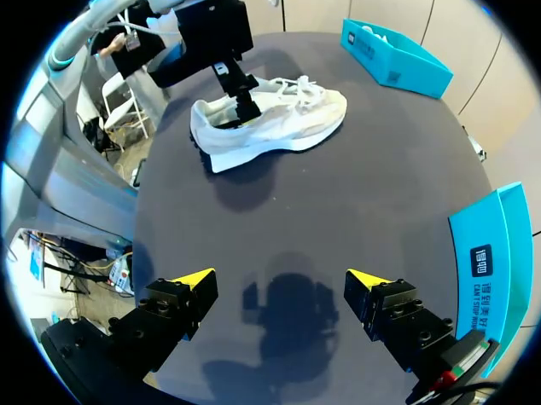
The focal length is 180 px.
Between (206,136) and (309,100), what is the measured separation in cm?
16.8

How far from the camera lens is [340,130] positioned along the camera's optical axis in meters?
0.317

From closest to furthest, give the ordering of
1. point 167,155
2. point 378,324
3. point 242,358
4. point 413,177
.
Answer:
point 378,324
point 242,358
point 413,177
point 167,155

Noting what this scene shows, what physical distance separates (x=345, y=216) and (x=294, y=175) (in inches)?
4.17

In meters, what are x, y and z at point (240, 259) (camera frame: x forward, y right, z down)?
(0.254, -0.046, 0.084)

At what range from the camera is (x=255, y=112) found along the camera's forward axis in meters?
0.226

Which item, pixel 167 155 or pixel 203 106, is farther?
pixel 167 155

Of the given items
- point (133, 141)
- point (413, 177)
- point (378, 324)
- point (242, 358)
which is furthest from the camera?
point (133, 141)

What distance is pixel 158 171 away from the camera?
33.6 centimetres

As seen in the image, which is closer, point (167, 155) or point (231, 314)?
point (231, 314)

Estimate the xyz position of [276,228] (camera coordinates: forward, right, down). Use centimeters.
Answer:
(26.5, 0.9, 3.8)

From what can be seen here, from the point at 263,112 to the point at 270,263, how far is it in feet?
0.708

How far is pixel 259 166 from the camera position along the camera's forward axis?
306 millimetres

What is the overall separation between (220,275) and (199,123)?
9.20 inches

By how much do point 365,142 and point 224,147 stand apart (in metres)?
0.262

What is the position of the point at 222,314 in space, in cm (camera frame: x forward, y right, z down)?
(22.7, -7.6, 16.8)

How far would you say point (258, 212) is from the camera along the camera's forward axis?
0.276 metres

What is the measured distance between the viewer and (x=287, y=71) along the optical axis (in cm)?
41.8

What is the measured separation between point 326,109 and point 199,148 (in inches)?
10.04

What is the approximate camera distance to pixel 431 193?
24.9 cm

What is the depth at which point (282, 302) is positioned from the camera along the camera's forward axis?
22.5 cm

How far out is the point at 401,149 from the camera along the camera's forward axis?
0.948ft

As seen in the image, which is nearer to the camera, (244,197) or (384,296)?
(384,296)
